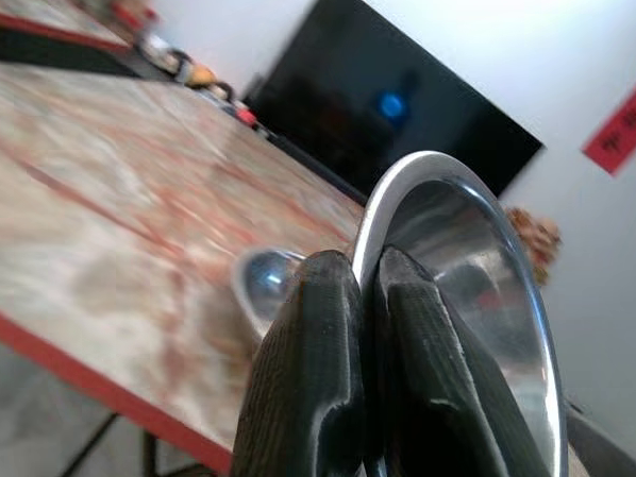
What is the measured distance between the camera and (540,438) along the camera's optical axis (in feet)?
0.521

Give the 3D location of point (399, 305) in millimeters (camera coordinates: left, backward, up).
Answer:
(-13, -71, -11)

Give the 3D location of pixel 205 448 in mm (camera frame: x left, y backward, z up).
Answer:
(62, -240, -116)

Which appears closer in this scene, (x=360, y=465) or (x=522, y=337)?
(x=360, y=465)

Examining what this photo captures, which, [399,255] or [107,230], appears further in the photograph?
[107,230]

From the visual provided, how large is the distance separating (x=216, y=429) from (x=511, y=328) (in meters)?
0.170

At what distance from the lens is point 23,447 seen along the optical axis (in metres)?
0.881

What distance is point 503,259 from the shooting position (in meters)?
0.172

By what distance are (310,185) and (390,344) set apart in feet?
2.858

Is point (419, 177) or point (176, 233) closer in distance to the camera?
point (419, 177)

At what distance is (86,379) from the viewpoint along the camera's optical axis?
23.3 centimetres

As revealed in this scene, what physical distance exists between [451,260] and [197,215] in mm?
357

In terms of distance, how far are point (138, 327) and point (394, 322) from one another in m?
0.250

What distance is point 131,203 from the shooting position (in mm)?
410

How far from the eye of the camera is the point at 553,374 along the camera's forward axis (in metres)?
0.167

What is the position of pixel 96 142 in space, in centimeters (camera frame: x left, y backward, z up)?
(24.1, -47.4, 10.4)

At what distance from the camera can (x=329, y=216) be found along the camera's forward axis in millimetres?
811

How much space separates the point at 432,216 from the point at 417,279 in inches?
3.41

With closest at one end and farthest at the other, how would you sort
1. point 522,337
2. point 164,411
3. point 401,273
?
1. point 401,273
2. point 522,337
3. point 164,411

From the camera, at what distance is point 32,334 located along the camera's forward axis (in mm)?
230

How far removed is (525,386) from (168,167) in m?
0.482

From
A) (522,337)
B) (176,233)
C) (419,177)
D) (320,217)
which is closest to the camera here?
(419,177)

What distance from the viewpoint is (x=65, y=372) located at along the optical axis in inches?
9.14
